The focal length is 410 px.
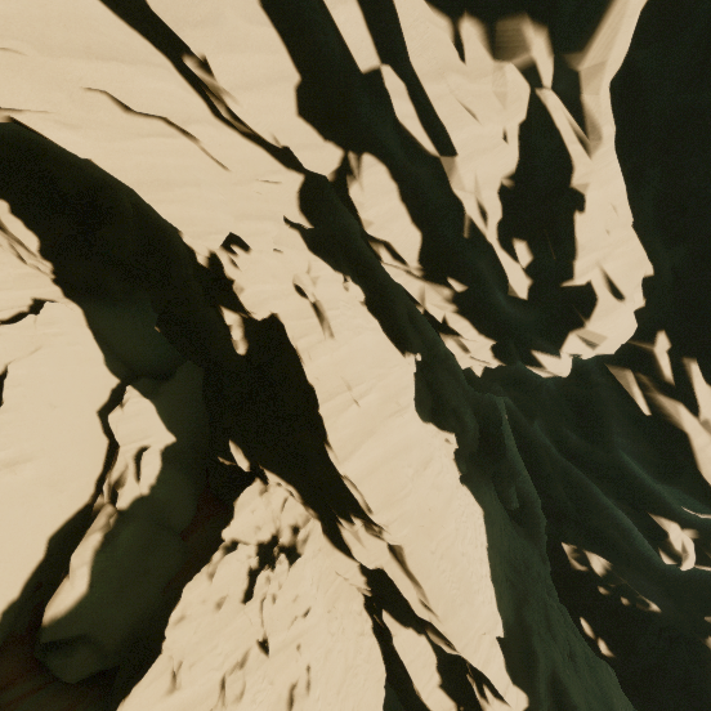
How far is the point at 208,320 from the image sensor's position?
15.0 metres

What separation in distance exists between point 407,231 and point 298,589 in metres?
11.4

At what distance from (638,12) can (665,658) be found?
20872 mm

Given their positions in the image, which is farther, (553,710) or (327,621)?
(553,710)

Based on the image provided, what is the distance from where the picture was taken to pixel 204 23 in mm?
7937

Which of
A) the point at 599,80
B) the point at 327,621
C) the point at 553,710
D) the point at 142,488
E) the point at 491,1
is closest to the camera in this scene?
the point at 491,1

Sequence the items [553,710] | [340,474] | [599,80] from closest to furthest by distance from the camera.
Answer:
[599,80], [340,474], [553,710]

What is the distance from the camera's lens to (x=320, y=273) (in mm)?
13078

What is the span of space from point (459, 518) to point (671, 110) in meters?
16.2

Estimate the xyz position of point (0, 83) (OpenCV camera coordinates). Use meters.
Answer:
(-5.76, -4.44, 6.68)

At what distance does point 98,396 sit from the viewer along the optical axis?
17088 millimetres

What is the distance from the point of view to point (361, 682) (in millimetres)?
14731

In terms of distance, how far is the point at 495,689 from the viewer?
16.3 m

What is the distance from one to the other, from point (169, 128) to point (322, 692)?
15545mm

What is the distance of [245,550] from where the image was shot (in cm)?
1350

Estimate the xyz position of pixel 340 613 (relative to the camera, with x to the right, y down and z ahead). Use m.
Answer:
(-0.49, 9.14, 15.15)

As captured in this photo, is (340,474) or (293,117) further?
(340,474)

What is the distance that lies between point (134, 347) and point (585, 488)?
22.0 metres

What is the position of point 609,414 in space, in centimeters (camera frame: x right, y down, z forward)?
(955, 216, 1526)

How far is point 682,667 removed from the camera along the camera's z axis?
1588 centimetres

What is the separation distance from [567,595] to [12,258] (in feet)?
89.8

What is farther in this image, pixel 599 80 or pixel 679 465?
pixel 679 465

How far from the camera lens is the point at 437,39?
8227 mm
